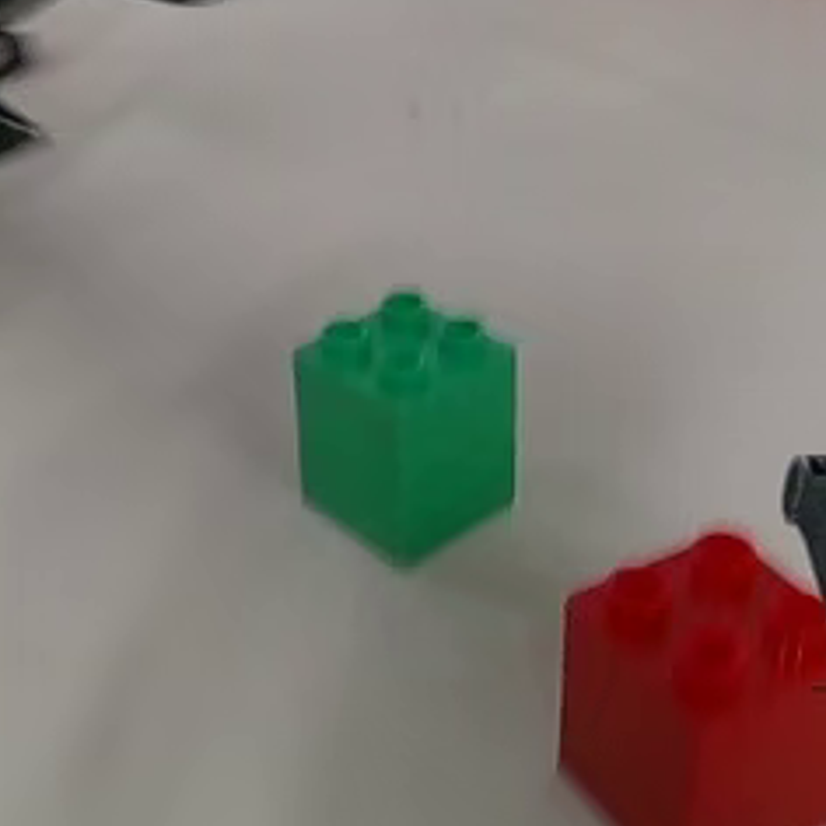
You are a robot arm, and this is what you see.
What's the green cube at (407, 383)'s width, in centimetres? 4.3 cm
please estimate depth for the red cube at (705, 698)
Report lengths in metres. 0.186 m
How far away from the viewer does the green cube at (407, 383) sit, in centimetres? 25.7 cm
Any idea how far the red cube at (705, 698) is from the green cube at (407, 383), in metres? 0.089 m
